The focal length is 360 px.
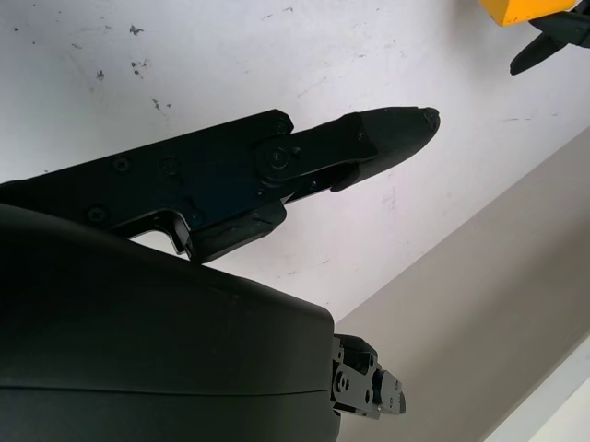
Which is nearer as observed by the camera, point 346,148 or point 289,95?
point 346,148

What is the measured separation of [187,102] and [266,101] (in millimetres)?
60

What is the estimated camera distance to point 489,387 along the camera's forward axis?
59.6 cm

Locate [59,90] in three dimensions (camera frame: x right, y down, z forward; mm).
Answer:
(-128, -69, 189)

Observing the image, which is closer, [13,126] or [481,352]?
[13,126]

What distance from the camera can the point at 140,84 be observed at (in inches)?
8.26

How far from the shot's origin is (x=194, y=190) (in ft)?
0.259

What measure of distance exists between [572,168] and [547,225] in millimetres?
153

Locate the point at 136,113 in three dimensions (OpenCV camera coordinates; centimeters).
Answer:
(-10.1, -6.6, 21.9)

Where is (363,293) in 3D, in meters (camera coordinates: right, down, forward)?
(0.099, 0.116, 0.589)

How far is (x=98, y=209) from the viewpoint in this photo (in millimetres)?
72

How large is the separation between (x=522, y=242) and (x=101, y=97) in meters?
0.729

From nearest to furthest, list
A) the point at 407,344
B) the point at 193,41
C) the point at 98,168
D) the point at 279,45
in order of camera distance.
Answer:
the point at 98,168 → the point at 193,41 → the point at 279,45 → the point at 407,344

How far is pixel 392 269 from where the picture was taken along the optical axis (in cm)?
59.9

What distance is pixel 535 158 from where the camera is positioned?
707mm

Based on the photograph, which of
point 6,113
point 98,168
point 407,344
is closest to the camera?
point 98,168

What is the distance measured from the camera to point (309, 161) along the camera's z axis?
0.293ft

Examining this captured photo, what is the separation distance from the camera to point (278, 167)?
8.6cm

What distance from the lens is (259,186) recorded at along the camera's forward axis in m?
0.085

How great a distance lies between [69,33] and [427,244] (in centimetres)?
57.8

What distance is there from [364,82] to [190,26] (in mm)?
158

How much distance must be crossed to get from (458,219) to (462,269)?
90 millimetres

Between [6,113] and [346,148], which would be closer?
[346,148]
